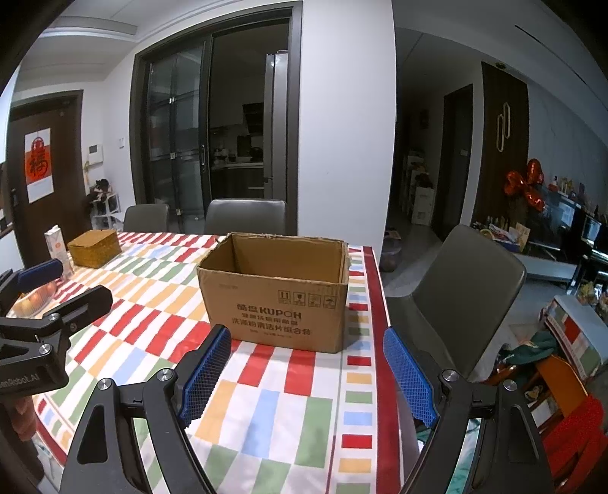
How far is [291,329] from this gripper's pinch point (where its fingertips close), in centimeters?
23.5

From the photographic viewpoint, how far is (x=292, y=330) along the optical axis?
13.92 inches

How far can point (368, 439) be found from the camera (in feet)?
0.768

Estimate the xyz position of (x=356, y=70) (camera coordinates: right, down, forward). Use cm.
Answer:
(28.8, -113.5, 102.1)

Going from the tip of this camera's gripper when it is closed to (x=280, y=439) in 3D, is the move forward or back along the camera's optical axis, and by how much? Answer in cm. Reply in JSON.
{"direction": "forward", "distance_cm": 10.7}

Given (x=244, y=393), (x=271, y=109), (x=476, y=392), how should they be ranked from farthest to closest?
(x=271, y=109)
(x=244, y=393)
(x=476, y=392)

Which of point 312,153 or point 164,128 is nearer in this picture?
point 312,153

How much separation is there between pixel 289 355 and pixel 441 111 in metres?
3.718

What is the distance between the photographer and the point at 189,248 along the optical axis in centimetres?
73.0

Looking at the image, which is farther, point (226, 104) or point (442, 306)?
point (226, 104)

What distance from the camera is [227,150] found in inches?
137.68

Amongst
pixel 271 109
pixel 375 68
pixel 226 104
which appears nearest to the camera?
pixel 375 68

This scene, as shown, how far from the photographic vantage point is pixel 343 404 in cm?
28.6

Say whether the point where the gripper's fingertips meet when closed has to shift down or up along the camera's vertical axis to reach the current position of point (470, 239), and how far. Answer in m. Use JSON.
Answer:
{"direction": "up", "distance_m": 0.107}

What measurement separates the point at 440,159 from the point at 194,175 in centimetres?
307.3

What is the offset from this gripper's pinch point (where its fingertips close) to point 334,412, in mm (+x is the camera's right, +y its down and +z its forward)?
(37, 172, 146)

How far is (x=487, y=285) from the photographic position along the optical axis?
50.7 centimetres

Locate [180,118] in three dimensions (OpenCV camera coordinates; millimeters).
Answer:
(-1001, -1133, 1396)

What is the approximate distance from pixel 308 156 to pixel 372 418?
1377 mm

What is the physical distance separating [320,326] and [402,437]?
0.209 meters

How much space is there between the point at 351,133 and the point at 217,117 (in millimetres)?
3005

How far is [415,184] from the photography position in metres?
3.212

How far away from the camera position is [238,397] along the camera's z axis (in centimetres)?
29.1

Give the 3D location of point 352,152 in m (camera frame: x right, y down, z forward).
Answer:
(0.269, -0.655, 1.282)

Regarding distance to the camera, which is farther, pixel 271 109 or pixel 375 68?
pixel 271 109

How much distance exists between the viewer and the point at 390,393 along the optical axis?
0.297 metres

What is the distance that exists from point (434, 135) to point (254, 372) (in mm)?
3844
